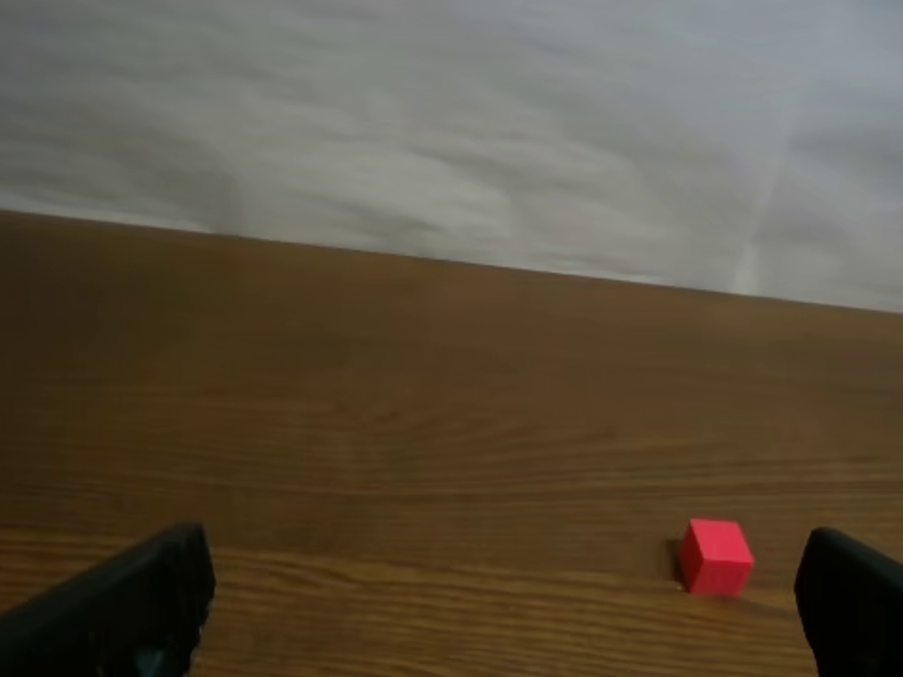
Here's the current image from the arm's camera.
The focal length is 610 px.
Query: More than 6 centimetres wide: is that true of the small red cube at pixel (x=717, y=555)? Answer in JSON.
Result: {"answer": false}
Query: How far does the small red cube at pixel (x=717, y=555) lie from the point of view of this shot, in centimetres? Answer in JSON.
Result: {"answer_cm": 30}
